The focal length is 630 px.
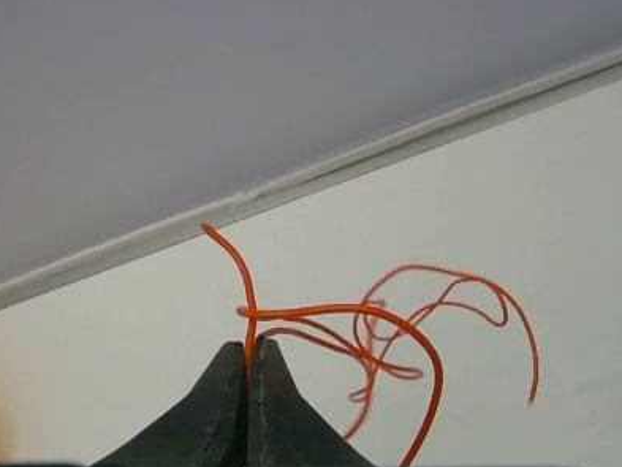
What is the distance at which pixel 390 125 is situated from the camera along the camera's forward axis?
0.611m

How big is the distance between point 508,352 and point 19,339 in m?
0.516

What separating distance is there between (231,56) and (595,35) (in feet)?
1.014

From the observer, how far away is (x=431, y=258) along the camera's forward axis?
50.8 centimetres

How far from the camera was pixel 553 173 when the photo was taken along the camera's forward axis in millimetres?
508

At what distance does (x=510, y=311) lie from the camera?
45.3cm

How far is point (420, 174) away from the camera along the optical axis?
0.566m

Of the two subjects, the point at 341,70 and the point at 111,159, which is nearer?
the point at 341,70

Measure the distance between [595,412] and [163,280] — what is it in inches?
16.00

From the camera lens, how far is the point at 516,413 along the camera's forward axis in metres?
0.408

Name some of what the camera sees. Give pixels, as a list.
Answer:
- springy orange-red wire (440, 372)

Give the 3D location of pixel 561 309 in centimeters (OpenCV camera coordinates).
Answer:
(17.2, 5.3, 43.8)

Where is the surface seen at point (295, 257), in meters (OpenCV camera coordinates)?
(-0.015, 0.022, 0.570)

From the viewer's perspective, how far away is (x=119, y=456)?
79mm

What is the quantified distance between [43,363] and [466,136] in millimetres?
474

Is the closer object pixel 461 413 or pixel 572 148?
pixel 461 413

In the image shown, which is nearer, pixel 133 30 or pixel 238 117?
pixel 133 30

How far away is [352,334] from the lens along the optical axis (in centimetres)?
49.7
